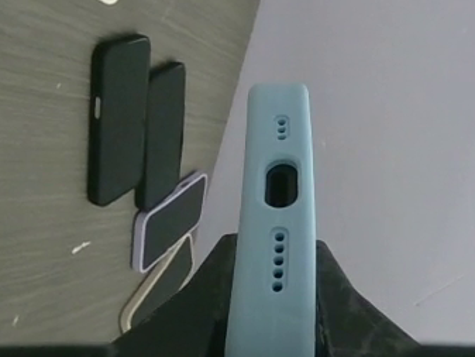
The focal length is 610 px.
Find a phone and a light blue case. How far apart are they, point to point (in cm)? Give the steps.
Phone: pixel (168, 220), depth ≈ 70.3 cm
Light blue case: pixel (272, 302), depth ≈ 9.3 cm
Difference across the image ≈ 13.2 cm
Depth difference = 70.3 - 9.3 = 61.0 cm
Total distance = sqrt(difference across the image^2 + depth difference^2) = sqrt(13.2^2 + 61.0^2) = 62.4 cm
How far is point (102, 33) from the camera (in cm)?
50.1
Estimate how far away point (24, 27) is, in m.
0.415
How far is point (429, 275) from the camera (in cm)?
79.5
